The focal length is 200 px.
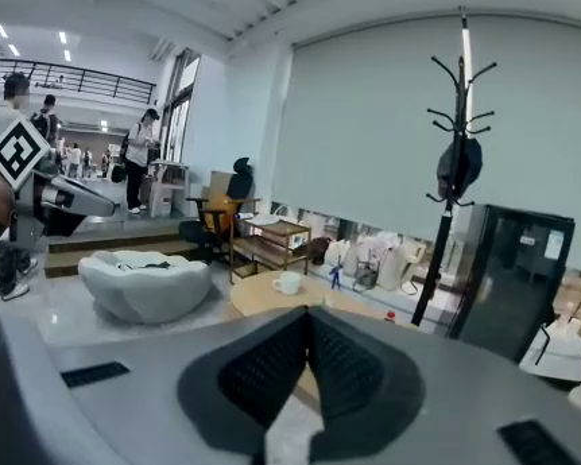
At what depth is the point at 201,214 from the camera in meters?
2.176

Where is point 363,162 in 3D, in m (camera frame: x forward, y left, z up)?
(1.493, -0.579, 0.556)

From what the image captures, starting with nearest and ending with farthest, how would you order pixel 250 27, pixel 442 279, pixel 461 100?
pixel 461 100, pixel 442 279, pixel 250 27

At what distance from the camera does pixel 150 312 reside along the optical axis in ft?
3.781

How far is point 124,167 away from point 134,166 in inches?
7.46

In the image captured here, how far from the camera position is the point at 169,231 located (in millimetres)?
2554

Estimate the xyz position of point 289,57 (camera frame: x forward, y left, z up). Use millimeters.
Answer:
(1822, 60, 1976)

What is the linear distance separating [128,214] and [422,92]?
11.726 ft

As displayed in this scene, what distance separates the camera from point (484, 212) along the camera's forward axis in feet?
2.023

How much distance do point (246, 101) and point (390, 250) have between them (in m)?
2.220

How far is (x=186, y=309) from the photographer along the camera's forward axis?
134.8 cm

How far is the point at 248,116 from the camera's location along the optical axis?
82.00 inches

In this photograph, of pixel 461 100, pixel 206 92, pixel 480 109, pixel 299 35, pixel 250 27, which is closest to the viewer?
pixel 461 100

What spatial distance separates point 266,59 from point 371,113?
1.455 metres

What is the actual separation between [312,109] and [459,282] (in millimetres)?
1844

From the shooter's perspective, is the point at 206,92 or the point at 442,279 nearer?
the point at 442,279

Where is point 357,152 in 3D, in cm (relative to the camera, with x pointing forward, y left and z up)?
(151.4, -54.6, 64.4)

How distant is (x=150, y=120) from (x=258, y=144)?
183.6cm

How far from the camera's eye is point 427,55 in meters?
0.987

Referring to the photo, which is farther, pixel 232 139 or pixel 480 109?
pixel 232 139

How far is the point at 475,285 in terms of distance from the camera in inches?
24.74

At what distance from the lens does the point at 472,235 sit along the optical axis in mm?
762

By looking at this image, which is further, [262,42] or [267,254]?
[262,42]
